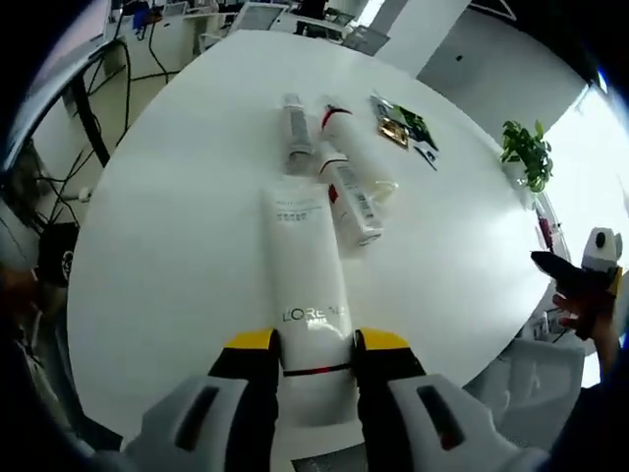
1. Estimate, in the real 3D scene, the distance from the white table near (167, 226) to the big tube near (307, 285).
Close to 0.131 m.
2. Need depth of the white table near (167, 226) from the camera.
About 0.143 m from the camera.
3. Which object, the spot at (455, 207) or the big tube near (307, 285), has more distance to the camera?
I'd go with the spot at (455, 207).
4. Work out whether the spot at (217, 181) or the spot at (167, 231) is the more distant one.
The farther one is the spot at (217, 181).
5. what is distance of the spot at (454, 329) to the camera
Close to 0.188 m.
